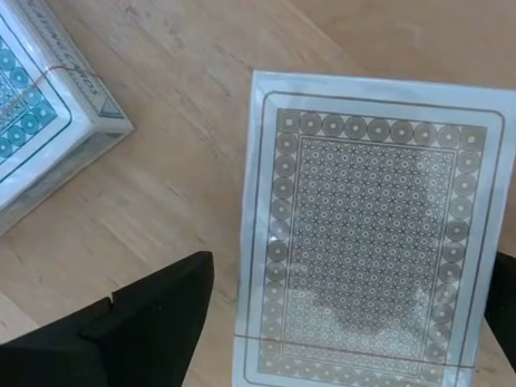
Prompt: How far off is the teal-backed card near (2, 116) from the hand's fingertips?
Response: 4.0 inches

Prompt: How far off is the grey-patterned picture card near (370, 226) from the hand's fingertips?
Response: 0.9 inches

